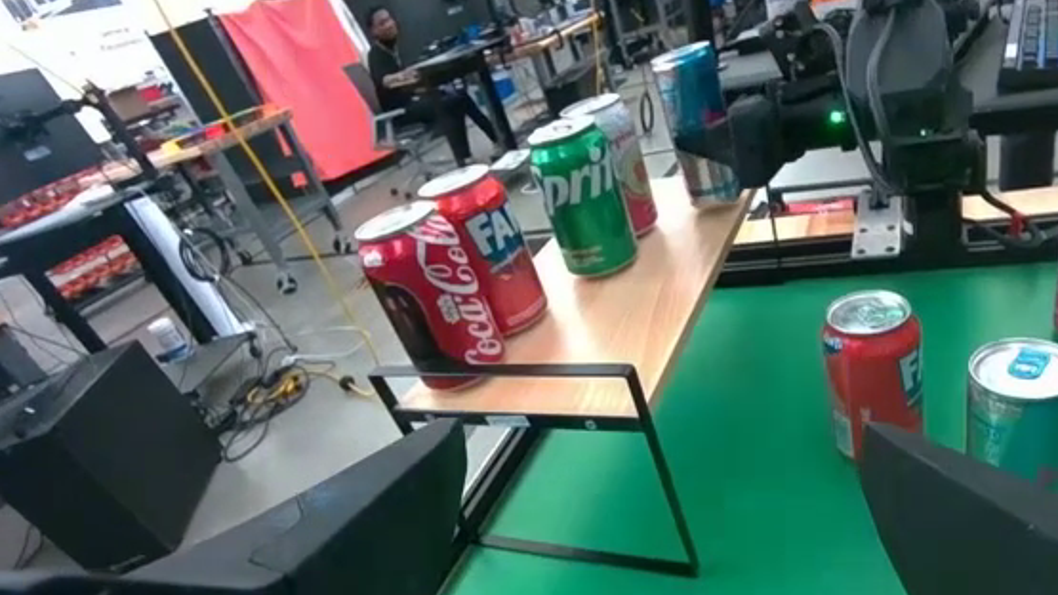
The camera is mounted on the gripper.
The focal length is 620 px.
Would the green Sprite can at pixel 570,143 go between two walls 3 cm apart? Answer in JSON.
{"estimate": false}
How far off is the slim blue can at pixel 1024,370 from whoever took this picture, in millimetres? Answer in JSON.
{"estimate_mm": 318}
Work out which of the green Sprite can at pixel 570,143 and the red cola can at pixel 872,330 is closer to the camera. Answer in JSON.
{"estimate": "red cola can"}
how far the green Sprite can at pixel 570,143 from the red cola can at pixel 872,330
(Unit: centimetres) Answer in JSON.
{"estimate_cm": 25.2}
